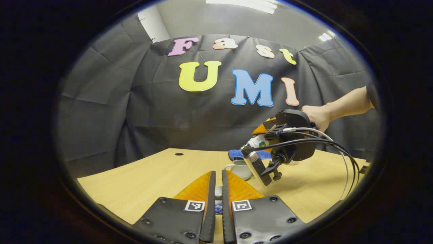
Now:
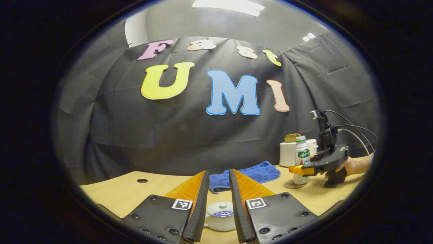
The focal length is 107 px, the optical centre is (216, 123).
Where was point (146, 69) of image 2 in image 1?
[180, 66]
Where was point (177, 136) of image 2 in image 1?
[209, 119]
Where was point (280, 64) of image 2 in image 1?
[296, 63]
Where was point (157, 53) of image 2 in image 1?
[186, 50]
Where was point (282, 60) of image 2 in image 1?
[298, 59]
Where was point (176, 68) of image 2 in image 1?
[206, 66]
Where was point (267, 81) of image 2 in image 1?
[281, 78]
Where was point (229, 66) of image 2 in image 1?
[250, 65]
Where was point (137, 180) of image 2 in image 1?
[175, 154]
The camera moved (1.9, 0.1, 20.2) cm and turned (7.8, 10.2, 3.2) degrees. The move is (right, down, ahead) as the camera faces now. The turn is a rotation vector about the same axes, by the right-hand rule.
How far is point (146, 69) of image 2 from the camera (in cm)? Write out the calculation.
Match in image 1: (180, 66)
Lens distortion: too large to triangulate
Depth ≈ 54.7 cm
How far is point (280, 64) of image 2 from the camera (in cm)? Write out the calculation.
Match in image 1: (296, 63)
Lens distortion: too large to triangulate
Depth ≈ 82.5 cm
